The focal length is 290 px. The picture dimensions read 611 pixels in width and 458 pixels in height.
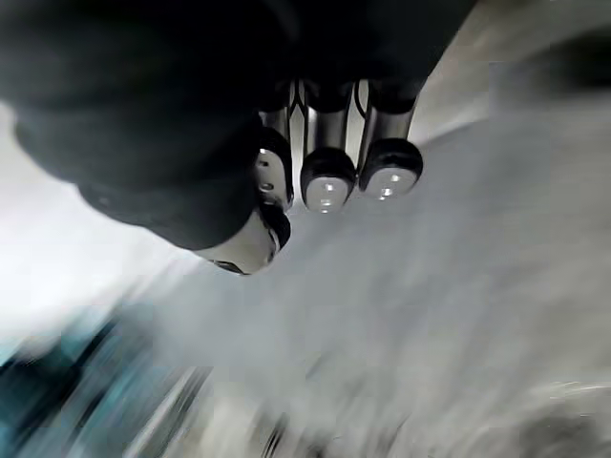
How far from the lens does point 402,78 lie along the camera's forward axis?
0.078m

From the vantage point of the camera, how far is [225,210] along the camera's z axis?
77 millimetres

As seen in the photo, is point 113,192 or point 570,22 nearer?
point 113,192

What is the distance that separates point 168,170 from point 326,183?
64 mm

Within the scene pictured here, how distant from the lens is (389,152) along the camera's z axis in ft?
0.337

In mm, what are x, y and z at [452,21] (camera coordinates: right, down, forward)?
(34, -49, 64)

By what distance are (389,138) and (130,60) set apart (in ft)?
0.279

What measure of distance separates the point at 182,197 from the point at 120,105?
24mm

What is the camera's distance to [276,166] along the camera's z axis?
110mm

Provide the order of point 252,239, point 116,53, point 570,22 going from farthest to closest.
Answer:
point 570,22
point 252,239
point 116,53

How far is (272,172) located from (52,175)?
68 mm

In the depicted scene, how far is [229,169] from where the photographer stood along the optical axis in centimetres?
6.6

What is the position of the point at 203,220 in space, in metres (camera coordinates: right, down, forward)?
(-0.025, -0.005, 0.076)

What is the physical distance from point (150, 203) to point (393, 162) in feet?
0.260

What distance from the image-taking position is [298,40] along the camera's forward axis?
0.202 ft

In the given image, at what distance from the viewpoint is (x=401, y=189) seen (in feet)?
0.371

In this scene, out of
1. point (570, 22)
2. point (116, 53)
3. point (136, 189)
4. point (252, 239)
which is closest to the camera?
point (116, 53)

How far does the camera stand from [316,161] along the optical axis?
10.9 centimetres

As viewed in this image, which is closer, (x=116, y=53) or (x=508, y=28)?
(x=116, y=53)

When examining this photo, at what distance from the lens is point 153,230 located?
79mm

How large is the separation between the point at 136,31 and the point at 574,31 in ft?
0.940

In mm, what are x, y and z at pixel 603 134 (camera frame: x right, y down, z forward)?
(265, -92, 243)
